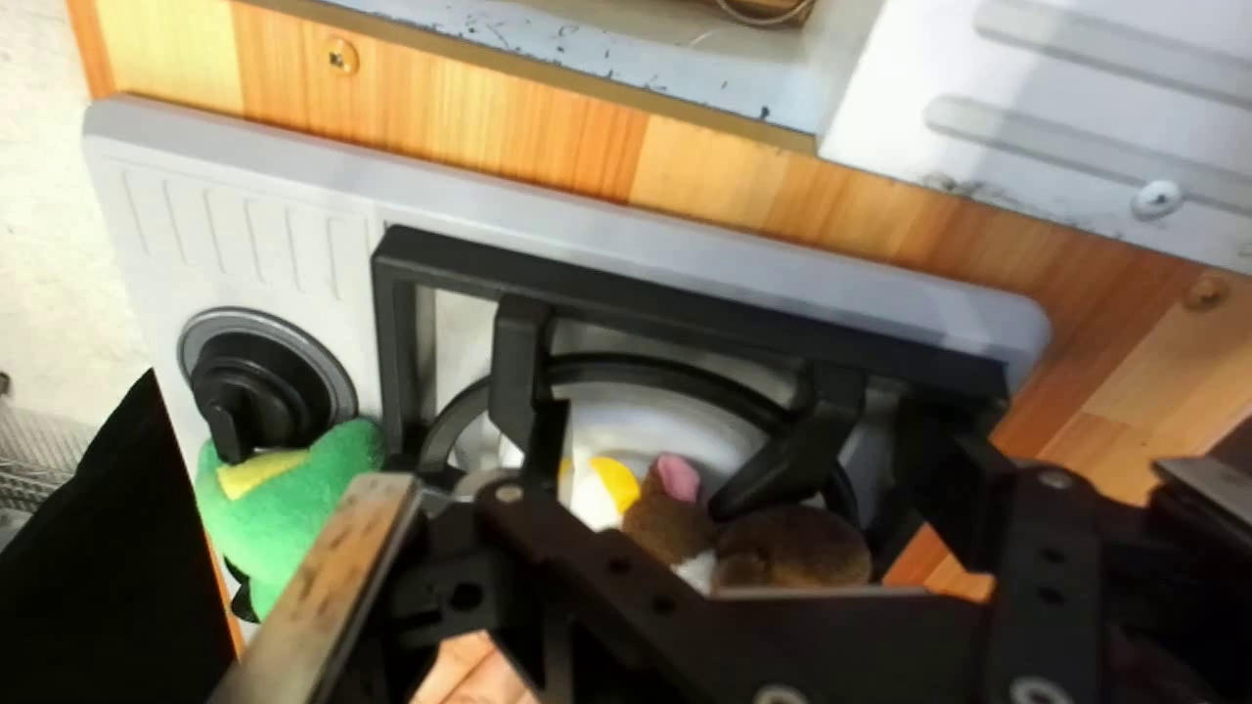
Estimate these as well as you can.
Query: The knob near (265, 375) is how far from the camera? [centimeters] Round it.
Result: Estimated at 18 centimeters.
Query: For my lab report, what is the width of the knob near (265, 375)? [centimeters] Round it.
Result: I'd say 3 centimeters.
